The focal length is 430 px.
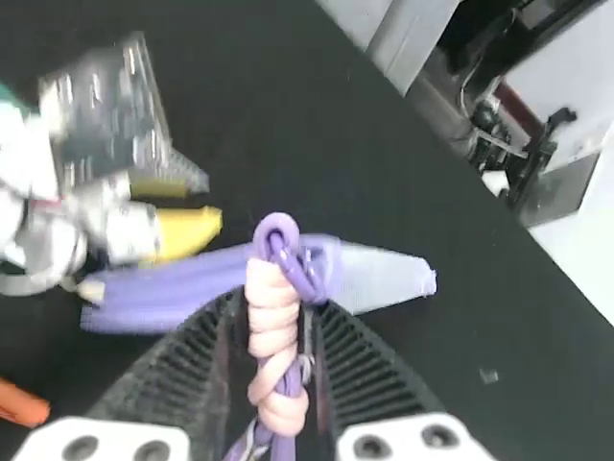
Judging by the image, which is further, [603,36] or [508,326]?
[603,36]

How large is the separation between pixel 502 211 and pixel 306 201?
230 mm

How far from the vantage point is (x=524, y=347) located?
0.43 m

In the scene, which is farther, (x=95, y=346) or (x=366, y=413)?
(x=95, y=346)

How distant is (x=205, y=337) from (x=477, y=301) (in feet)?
1.23

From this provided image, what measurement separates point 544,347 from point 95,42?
0.50 m

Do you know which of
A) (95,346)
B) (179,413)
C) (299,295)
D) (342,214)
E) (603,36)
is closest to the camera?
(179,413)

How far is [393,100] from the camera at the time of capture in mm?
459

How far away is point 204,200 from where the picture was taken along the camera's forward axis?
13.67 inches

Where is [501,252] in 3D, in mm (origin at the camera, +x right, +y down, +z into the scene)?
(207, 27, 452)

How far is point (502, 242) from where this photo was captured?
45.7 centimetres

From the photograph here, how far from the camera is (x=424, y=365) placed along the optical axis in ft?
1.25

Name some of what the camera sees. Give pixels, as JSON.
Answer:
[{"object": "pouch", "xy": [182, 283]}]

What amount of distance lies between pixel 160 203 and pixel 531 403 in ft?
1.25

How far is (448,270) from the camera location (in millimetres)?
420

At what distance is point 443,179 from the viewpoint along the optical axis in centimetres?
45.3

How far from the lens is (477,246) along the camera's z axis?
17.43 inches

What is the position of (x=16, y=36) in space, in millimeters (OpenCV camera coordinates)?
(-214, -143, 327)
